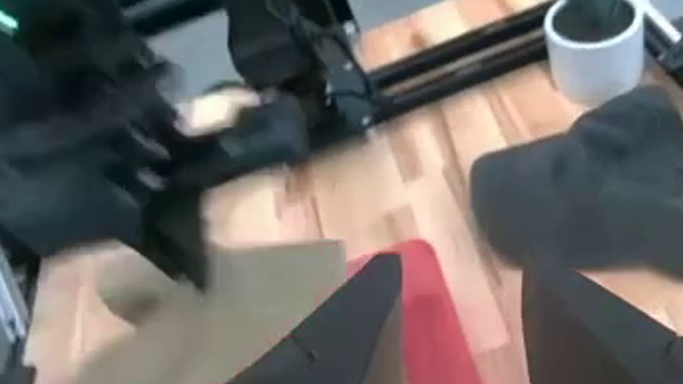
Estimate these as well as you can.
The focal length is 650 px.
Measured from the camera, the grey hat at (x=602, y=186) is 52 cm away.
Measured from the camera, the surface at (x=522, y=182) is 56 cm away.
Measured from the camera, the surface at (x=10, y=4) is 24 cm away.
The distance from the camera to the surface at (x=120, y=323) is 69 cm.
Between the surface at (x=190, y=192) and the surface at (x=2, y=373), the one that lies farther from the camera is the surface at (x=2, y=373).
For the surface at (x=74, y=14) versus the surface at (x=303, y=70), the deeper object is the surface at (x=303, y=70).
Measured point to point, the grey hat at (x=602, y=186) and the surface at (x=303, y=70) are 32 cm apart.
